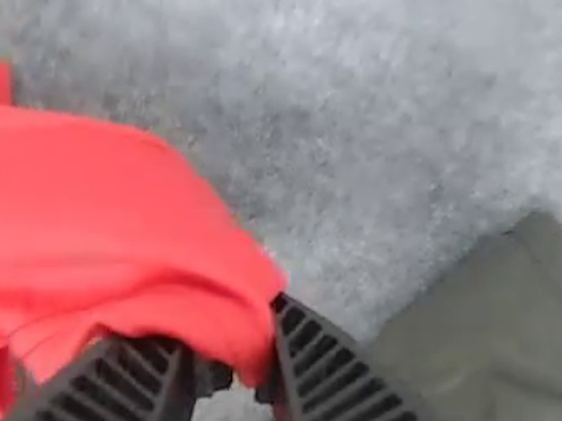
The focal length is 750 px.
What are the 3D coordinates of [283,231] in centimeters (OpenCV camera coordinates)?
(0.1, 0.9, 32.8)

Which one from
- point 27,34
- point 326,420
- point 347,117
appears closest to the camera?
point 326,420

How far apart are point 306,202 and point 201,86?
0.225 ft

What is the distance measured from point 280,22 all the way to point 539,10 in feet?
0.442

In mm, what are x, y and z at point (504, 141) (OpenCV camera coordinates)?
(107, -33, 360)

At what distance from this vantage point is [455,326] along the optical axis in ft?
1.071

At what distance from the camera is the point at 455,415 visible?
0.323 m

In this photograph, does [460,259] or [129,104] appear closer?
[129,104]

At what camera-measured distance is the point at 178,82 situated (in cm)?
32.2

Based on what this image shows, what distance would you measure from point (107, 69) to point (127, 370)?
223 mm

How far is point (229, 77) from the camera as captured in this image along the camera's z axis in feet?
1.074

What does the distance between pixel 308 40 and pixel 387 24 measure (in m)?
0.040

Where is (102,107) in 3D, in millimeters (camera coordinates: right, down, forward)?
(-74, -43, 313)

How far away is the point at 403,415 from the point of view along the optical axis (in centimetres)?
9.9

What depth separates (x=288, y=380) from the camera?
0.357ft

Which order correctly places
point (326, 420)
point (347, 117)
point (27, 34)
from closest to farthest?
point (326, 420) → point (27, 34) → point (347, 117)

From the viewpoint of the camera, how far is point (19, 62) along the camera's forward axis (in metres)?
0.305

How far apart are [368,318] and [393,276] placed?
2.2 cm

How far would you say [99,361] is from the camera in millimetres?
109

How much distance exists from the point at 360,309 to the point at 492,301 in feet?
0.189

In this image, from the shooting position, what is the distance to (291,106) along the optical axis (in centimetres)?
33.4

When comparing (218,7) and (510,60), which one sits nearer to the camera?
(218,7)

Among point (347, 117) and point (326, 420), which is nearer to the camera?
point (326, 420)
